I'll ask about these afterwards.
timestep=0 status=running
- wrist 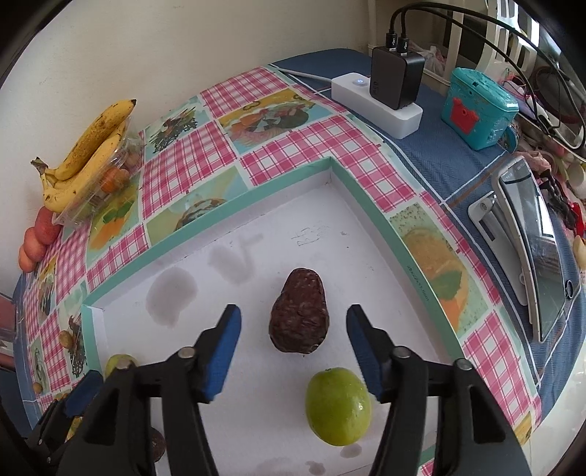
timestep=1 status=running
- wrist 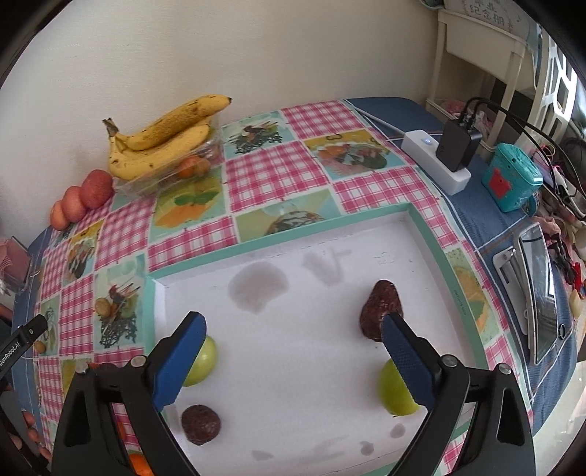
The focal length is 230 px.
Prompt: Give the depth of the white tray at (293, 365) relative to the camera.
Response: ~0.174 metres

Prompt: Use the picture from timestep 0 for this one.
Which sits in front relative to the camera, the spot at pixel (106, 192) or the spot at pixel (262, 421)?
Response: the spot at pixel (262, 421)

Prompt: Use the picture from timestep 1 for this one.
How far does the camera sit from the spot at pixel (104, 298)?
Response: ~0.211 metres

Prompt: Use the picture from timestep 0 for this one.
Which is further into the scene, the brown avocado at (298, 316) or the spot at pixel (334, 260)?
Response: the spot at pixel (334, 260)

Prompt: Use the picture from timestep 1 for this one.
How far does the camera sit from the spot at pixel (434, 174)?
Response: ~0.258 metres

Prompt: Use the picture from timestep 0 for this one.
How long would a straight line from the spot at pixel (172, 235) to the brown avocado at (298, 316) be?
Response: ~0.118 metres

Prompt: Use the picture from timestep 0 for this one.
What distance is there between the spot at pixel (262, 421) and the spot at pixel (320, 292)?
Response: ~0.105 metres

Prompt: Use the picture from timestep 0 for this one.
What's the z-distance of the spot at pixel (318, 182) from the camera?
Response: ~0.181 metres

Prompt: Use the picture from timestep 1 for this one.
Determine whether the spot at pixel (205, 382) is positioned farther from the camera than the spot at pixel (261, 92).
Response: no

